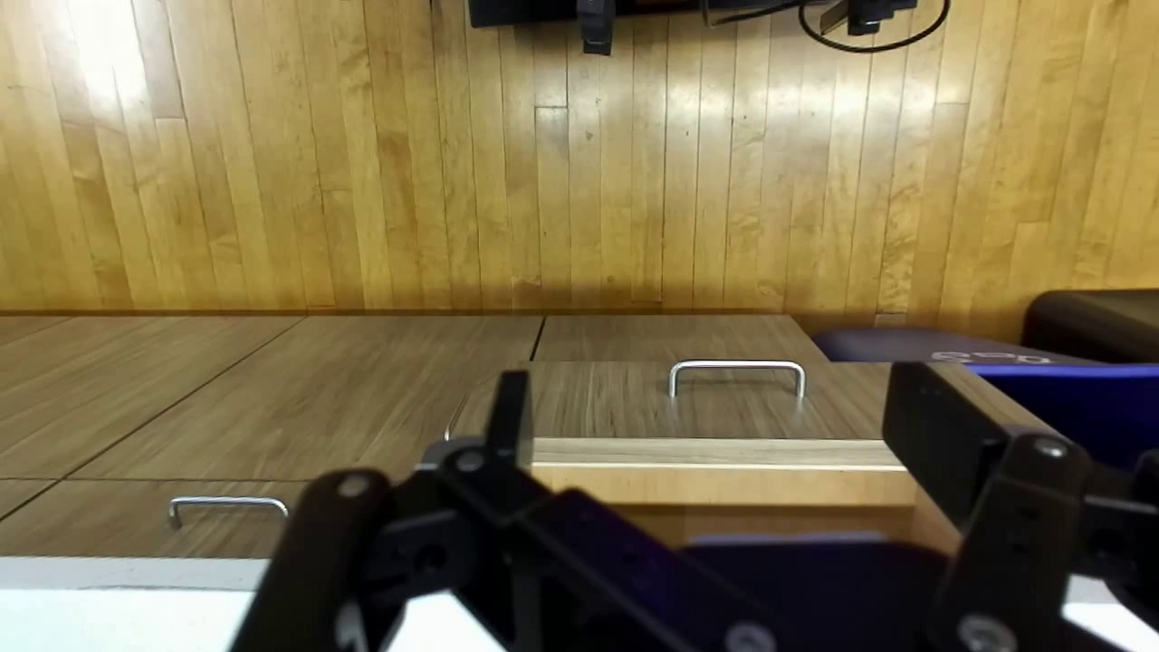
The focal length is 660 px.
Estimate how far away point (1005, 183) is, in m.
1.183
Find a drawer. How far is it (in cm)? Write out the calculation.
Location: (646, 338)
Edge pixels: (541, 337), (810, 339)
Size in pixels = sqrt((810 - 541)^2 + (339 - 337)^2) = 269 px
True size ≈ 43.0 cm
Distance = focal length * true size / size in pixels = 660 * 43.0 / 269 = 105.5 cm
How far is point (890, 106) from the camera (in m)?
1.154
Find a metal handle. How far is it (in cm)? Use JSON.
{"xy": [682, 365], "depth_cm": 52.1}
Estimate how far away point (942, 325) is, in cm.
125.7
